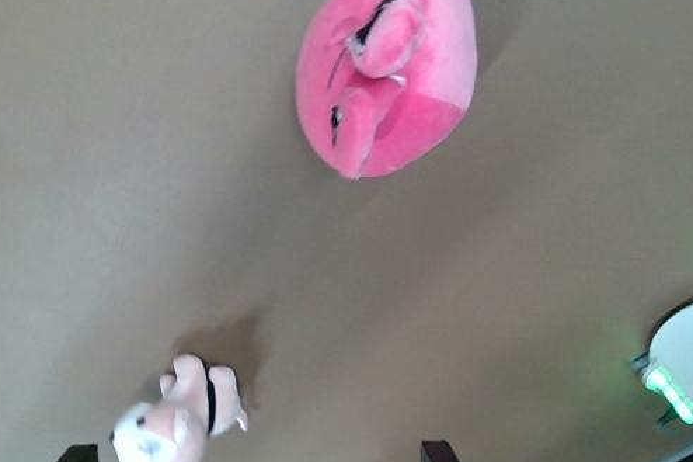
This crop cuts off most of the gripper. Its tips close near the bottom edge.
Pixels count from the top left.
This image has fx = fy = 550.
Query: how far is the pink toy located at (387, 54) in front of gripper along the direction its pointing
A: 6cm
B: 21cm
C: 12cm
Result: B
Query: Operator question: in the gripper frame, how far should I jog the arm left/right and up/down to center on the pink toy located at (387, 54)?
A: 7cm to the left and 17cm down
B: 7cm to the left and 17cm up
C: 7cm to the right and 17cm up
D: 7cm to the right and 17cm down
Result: C
